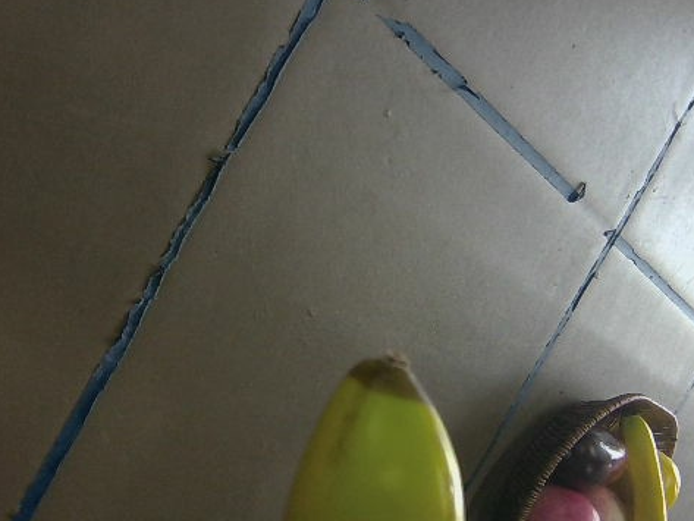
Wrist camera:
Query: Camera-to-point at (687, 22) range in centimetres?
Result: 54.7 cm
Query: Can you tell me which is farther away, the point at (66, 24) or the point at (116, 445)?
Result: the point at (116, 445)
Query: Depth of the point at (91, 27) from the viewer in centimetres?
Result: 26.8 cm
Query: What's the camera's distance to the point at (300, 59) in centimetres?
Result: 33.4 cm
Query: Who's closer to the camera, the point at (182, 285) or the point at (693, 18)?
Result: the point at (182, 285)
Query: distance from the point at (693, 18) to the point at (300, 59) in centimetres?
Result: 38.2 cm
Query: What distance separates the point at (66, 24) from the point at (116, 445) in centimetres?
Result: 21.3 cm
